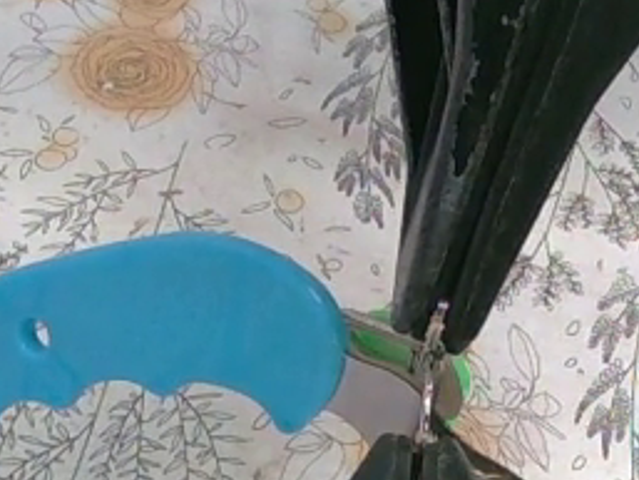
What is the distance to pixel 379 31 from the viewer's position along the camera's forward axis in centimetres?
37.5

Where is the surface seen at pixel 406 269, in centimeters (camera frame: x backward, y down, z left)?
(-14.0, 0.4, -1.3)

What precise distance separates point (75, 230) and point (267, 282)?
16.7 cm

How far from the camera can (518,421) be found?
28.0cm

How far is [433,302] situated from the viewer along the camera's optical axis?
138 mm

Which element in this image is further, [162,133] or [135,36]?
[135,36]

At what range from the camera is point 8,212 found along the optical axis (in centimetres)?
30.8

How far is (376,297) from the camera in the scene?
302 millimetres

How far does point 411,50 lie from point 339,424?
139 millimetres

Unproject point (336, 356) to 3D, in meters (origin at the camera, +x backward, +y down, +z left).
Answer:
(-0.151, 0.018, -0.003)

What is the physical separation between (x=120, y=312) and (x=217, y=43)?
211 millimetres

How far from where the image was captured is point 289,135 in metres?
0.339

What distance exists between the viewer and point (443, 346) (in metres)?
0.143

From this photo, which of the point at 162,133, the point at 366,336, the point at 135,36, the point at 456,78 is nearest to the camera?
the point at 456,78

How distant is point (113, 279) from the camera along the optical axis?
16.5 cm

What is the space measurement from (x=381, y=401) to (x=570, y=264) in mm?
182

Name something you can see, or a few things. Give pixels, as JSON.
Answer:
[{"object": "green key tag", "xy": [463, 379]}]

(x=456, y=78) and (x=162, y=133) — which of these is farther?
(x=162, y=133)
